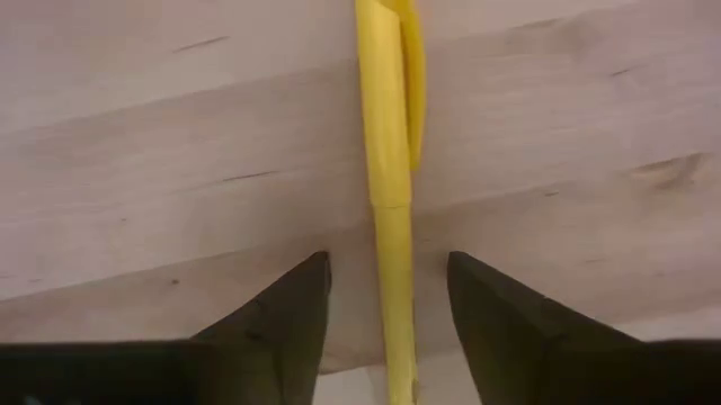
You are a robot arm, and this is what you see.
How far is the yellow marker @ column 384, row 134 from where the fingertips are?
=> 40 mm from the fingertips.
